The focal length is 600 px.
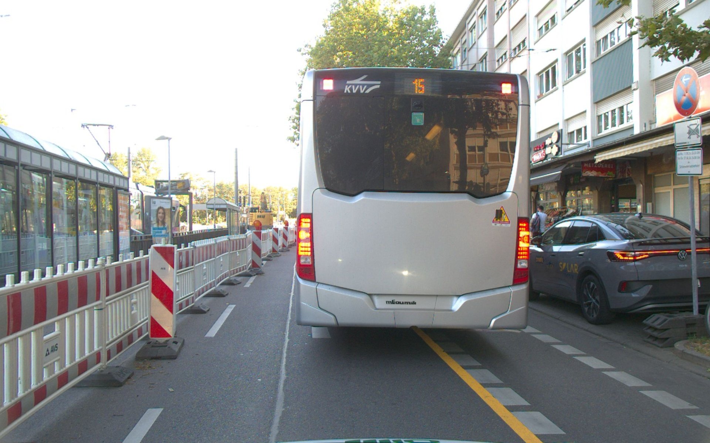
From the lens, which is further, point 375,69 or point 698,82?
point 698,82

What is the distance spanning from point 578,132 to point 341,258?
2275cm

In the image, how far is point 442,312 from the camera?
6.19 metres

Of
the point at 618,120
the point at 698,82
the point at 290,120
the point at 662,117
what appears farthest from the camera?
the point at 290,120

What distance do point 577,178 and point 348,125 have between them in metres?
20.8

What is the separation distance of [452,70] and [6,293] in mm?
4524

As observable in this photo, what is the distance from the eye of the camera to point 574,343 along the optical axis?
7648mm

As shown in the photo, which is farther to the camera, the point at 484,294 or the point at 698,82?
the point at 698,82

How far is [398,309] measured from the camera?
621 cm

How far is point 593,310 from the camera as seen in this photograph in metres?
9.13

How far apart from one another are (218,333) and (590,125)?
1911cm

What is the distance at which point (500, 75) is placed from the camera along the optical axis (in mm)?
6333

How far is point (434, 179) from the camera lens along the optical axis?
20.3ft

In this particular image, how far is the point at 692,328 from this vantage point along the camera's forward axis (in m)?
7.39

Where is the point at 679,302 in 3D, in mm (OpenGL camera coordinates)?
(4377, -1108, -8214)

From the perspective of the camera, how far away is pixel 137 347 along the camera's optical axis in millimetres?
6880

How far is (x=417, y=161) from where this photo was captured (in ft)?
20.4

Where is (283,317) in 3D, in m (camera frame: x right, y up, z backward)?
(-1.21, -1.49, -9.34)

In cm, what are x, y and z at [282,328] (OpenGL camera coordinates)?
(-109, -147, -835)

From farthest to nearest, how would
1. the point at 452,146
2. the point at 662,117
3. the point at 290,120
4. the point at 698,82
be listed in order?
the point at 290,120 > the point at 662,117 > the point at 698,82 > the point at 452,146

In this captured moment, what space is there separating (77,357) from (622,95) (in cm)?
2034

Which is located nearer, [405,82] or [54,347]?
[54,347]

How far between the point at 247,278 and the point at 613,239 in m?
9.69
